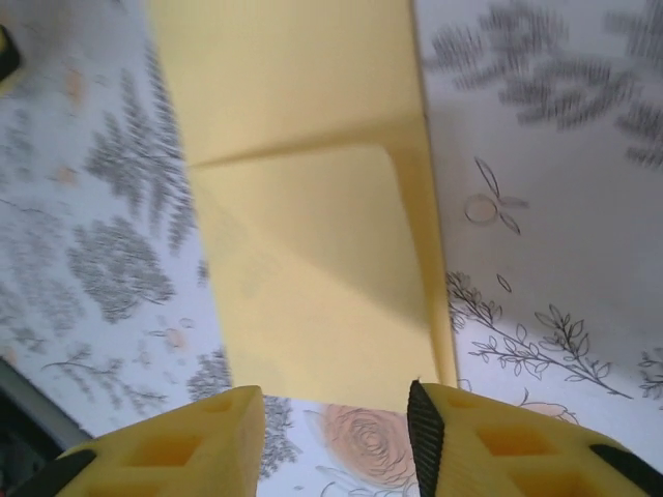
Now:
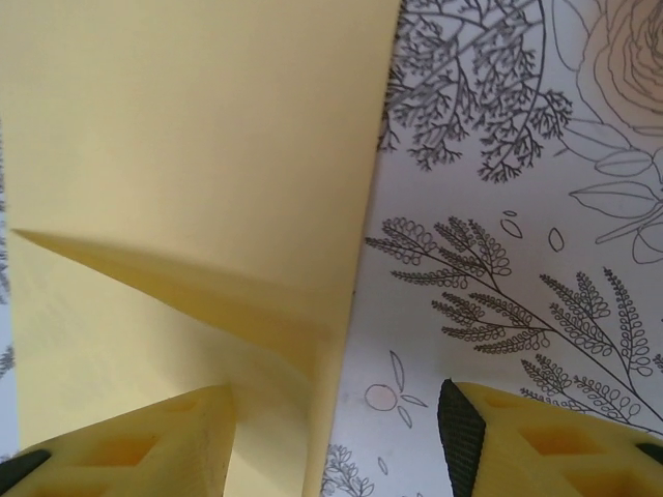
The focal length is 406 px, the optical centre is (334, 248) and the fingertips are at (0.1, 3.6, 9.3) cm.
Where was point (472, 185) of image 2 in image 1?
out of view
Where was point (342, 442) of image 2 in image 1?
[457, 268]
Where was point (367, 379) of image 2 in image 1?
[462, 193]
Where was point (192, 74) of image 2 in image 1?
out of view
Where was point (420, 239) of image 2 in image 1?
[467, 37]
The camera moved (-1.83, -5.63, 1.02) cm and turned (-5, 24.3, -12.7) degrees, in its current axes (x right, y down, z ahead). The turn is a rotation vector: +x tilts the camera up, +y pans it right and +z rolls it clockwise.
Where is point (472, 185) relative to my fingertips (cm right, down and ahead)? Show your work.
In image 1: out of view, so can't triangulate
Depth ≈ 9.1 cm
Right of the camera = (x − centre x) × depth ÷ focal length = (472 − 334) × 9.1 ÷ 406 = 3.1 cm
Down from the camera = (y − centre y) × depth ÷ focal length = (185 − 248) × 9.1 ÷ 406 = -1.4 cm
Offset = (right, down, depth) − fingertips = (3.1, -1.4, 9.1) − (0.1, 3.6, 9.3) = (3.0, -5.0, -0.2) cm
Between the fingers? no
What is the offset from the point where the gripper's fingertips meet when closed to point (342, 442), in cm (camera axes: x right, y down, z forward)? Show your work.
In image 1: (457, 268)
Lens distortion: small
With the camera's turn undone = (457, 268) rotated by (5, -24.3, 12.7) degrees = (279, 239)
Shift in y = 239 − 442 = -203 px
Pixels from centre = 239 − 248 = -9 px
Depth = (focal length × move down − pixels from centre × move ahead) ÷ shift = (406 × (-5.63) − (-9) × 1.02) ÷ (-203) = (-2285.78 − (-9.18)) ÷ (-203) = -2276.6 ÷ (-203) = 11.2 cm
Right of the camera = (x − centre x) × depth ÷ focal length = (342 − 334) × 11.2 ÷ 406 = 0.2 cm
Down from the camera = (y − centre y) × depth ÷ focal length = (442 − 248) × 11.2 ÷ 406 = 5.4 cm
Offset = (right, down, depth) − fingertips = (0.2, 5.4, 11.2) − (0.1, 3.6, 9.3) = (0.1, 1.8, 1.9) cm
Between the fingers? no
